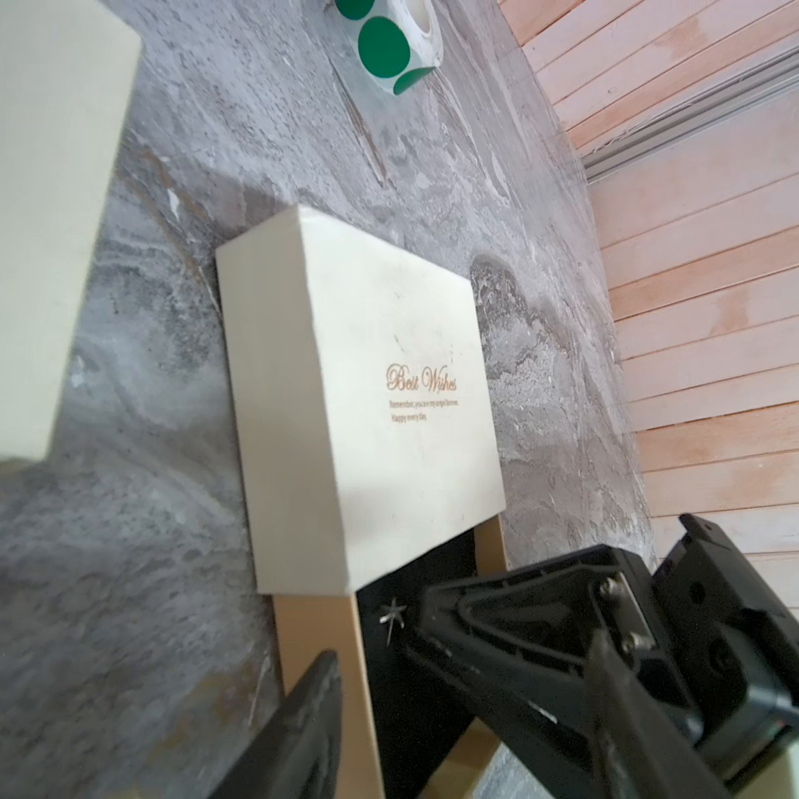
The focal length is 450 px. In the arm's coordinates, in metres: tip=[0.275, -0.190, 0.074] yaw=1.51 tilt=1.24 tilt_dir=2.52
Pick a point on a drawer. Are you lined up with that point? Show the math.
Drawer: at (316, 621)
Where the gripper would land, going straight down: (288, 658)
Gap right in the image ≈ -0.005 m (measured parallel to the ground, though from here the point appears right of the landing spot)
Gap up in the image ≈ 0.008 m
Image right, in the arm's axes = (cos(yaw), sin(yaw)) = (cos(1.51), sin(1.51)) = (0.061, 0.998)
Image up, in the arm's axes = (-sin(yaw), cos(yaw)) = (-0.998, 0.061)
Move = gap right × image right + gap up × image up = -0.005 × (0.061, 0.998) + 0.008 × (-0.998, 0.061) = (-0.008, -0.005) m
New position = tip + move = (0.275, -0.190) + (-0.008, -0.005) = (0.267, -0.195) m
Length of the move = √((-0.008)² + (-0.005)²) = 0.009 m
Lined up (within 0.02 m)? 0.009 < 0.02, so yes
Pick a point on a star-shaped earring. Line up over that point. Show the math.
Star-shaped earring: at (393, 614)
Where the gripper would land, going straight down: (288, 658)
Gap right in the image ≈ 0.025 m
Gap up in the image ≈ 0.011 m
Image right, in the arm's axes = (cos(yaw), sin(yaw)) = (cos(1.51), sin(1.51)) = (0.061, 0.998)
Image up, in the arm's axes = (-sin(yaw), cos(yaw)) = (-0.998, 0.061)
Move = gap right × image right + gap up × image up = 0.025 × (0.061, 0.998) + 0.011 × (-0.998, 0.061) = (-0.009, 0.026) m
New position = tip + move = (0.275, -0.190) + (-0.009, 0.026) = (0.266, -0.164) m
Length of the move = √((-0.009)² + 0.026²) = 0.028 m
Lined up before moving (within 0.02 m)? 0.028 ≥ 0.02, so no
